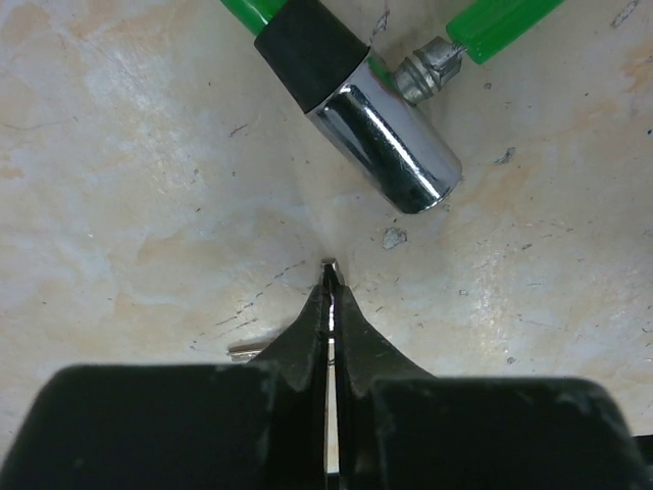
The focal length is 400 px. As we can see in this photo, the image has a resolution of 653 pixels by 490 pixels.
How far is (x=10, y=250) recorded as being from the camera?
0.450ft

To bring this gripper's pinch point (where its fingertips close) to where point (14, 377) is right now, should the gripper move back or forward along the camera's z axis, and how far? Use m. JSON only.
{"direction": "forward", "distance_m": 0.030}

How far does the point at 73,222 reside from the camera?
13.1 cm

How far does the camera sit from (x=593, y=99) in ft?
0.36

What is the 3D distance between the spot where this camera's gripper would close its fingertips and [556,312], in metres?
0.09

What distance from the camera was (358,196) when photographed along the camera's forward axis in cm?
12.7

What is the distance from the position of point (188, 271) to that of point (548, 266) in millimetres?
132

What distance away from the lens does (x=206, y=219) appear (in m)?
0.13

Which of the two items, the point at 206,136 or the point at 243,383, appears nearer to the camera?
the point at 243,383

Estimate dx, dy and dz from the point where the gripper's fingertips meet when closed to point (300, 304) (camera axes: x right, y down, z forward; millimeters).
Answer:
(-13, 4, 6)

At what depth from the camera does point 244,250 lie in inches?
5.48

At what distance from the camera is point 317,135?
0.12 meters

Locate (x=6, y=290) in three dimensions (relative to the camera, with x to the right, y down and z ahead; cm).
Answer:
(-12.2, 1.7, 14.8)

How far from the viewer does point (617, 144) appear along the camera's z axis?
0.12m

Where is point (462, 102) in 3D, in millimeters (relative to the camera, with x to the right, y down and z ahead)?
(36, -40, 110)

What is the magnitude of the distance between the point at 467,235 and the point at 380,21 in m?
0.07

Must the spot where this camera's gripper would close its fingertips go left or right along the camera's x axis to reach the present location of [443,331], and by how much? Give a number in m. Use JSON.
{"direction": "right", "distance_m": 0.045}

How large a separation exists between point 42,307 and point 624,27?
0.21 m

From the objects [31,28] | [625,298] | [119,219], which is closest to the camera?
[31,28]

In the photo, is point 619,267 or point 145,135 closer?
point 145,135

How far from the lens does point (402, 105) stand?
0.09 m

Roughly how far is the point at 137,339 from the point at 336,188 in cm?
10.8

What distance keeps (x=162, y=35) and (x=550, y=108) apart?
10.6 centimetres

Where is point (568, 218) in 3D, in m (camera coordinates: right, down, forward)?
(0.080, -0.009, 0.134)

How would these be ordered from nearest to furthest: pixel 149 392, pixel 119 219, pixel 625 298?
pixel 149 392 → pixel 119 219 → pixel 625 298

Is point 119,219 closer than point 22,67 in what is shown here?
No
